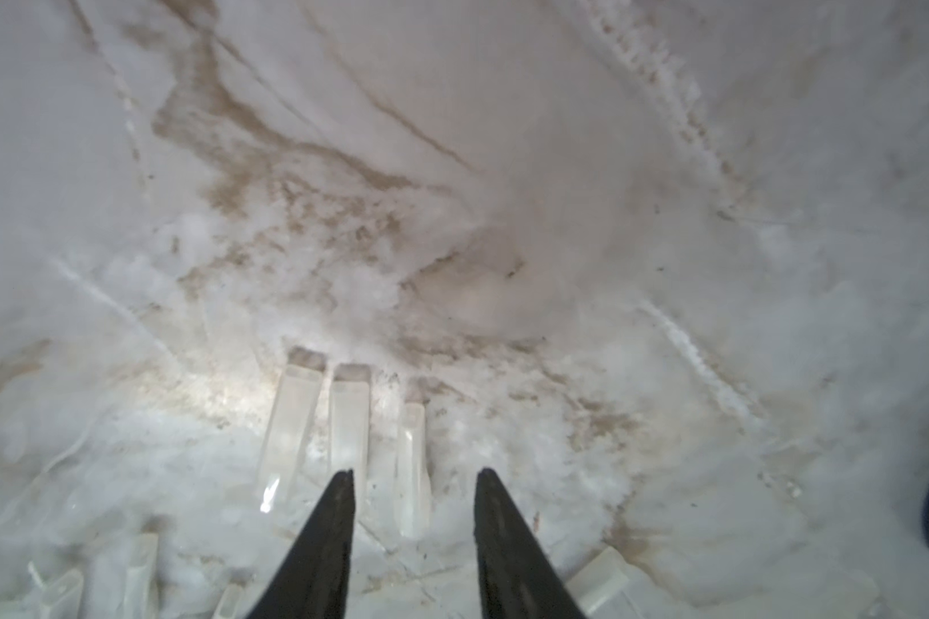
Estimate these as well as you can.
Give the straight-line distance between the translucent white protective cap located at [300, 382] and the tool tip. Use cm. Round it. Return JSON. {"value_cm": 4}
